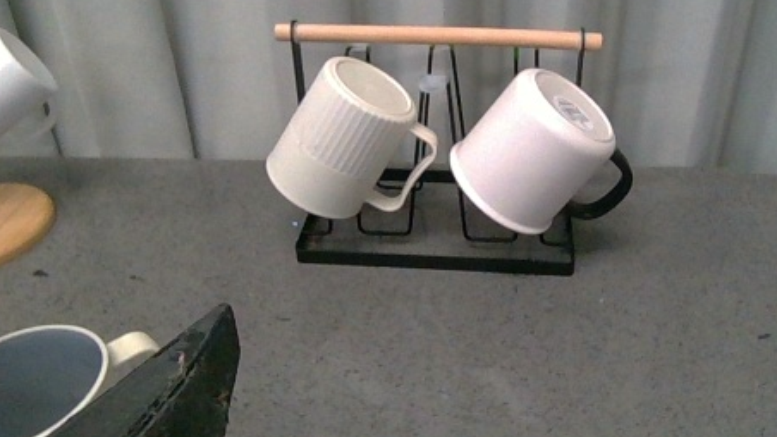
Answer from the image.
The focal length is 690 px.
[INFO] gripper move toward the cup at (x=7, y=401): Left: 9.5 inches, down: 8.4 inches, forward: 6.7 inches.
